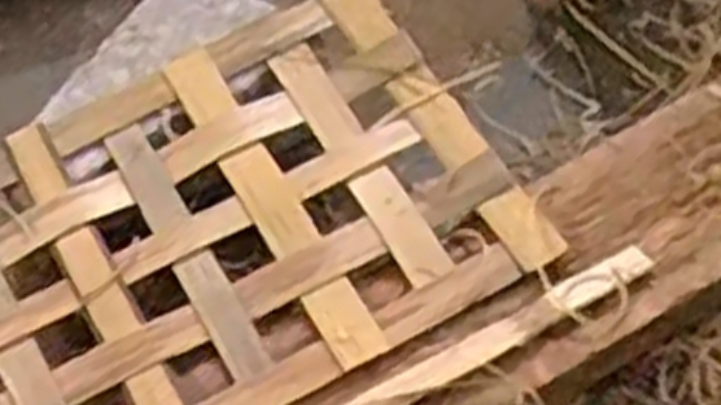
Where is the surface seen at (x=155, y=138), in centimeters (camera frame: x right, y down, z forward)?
(-12.1, -3.8, 70.4)

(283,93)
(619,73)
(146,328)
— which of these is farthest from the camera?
(619,73)

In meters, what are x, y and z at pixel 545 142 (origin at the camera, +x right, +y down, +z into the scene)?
(0.116, -0.037, 0.767)

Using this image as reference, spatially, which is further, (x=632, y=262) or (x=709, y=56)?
(x=709, y=56)

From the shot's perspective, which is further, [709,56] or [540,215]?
[709,56]

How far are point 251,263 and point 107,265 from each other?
0.086 meters

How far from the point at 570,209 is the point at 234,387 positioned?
0.702 feet

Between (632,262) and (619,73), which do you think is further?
(619,73)

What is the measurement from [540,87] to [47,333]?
0.356 m

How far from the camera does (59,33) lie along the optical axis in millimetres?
834

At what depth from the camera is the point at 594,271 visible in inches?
25.63

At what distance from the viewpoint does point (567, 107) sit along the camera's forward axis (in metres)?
0.785

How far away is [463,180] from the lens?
27.02 inches

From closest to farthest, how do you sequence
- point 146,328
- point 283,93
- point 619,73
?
1. point 146,328
2. point 283,93
3. point 619,73

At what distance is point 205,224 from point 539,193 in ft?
0.624

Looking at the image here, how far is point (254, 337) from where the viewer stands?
2.119ft

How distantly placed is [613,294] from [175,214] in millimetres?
246

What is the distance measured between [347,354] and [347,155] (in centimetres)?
12.4

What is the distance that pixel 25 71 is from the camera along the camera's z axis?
2.685 feet

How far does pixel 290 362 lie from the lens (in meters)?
0.640

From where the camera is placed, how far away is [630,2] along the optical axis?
0.819 meters

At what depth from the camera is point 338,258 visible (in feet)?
2.194

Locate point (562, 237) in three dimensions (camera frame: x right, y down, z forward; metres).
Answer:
(0.111, 0.019, 0.665)
